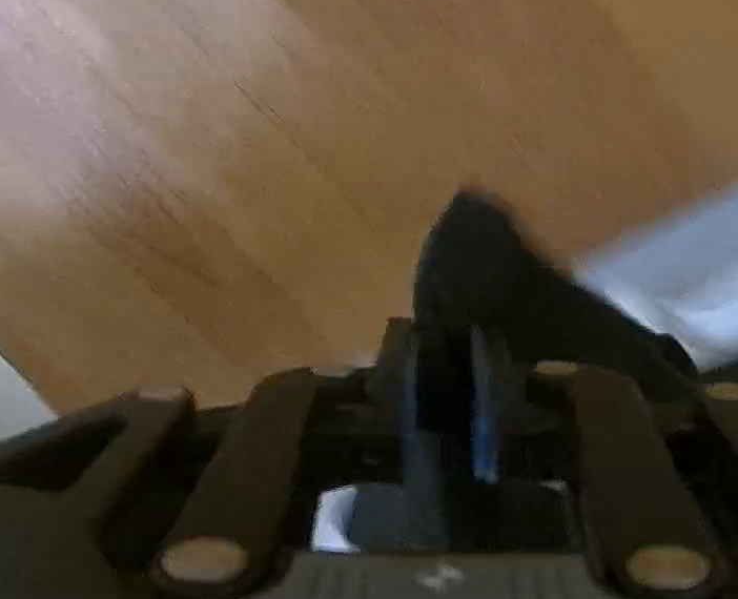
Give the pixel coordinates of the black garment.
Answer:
(484, 253)

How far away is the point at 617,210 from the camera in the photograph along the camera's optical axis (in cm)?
40.4

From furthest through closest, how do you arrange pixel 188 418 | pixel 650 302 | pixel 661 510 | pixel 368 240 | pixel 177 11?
pixel 368 240 → pixel 177 11 → pixel 650 302 → pixel 188 418 → pixel 661 510

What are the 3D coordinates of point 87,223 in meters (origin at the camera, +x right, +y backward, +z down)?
(-0.202, -0.535, -0.049)

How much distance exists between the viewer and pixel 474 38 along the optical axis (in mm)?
366

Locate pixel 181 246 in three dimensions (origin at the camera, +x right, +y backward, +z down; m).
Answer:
(-0.128, -0.524, -0.034)

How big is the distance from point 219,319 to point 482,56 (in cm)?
28.6

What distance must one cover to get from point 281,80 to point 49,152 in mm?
191

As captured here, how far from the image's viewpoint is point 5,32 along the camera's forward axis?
1.448 feet

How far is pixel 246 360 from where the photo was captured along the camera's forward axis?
58.4 centimetres

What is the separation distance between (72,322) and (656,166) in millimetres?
467

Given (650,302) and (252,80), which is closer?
(650,302)

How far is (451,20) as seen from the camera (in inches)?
14.32

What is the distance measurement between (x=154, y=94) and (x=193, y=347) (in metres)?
0.216

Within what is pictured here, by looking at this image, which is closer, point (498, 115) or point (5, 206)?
point (498, 115)

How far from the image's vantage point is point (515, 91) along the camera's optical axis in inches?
14.91

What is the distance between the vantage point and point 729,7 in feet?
1.019

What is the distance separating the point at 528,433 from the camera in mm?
89
